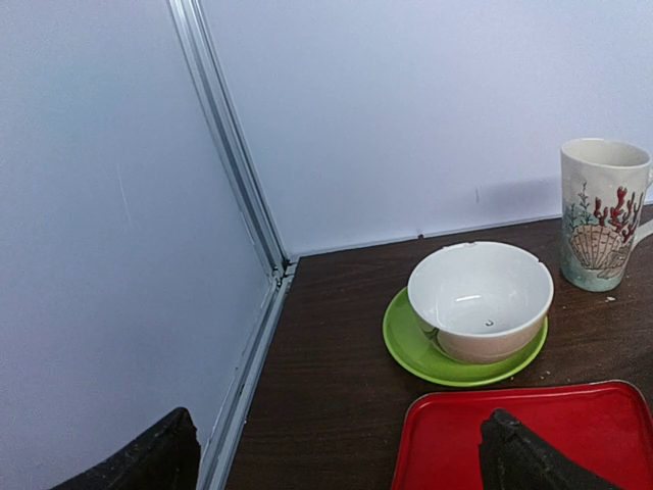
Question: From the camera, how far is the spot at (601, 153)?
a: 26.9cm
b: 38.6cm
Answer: a

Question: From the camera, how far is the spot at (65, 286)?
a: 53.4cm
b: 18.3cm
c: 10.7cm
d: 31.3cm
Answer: b

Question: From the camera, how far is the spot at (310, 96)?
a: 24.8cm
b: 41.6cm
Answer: b

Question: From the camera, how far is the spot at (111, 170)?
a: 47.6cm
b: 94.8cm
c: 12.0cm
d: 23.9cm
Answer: d

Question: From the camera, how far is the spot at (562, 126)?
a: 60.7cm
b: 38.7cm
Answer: b

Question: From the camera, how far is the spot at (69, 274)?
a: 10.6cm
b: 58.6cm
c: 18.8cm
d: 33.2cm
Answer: c

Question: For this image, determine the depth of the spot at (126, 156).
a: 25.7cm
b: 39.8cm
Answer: a

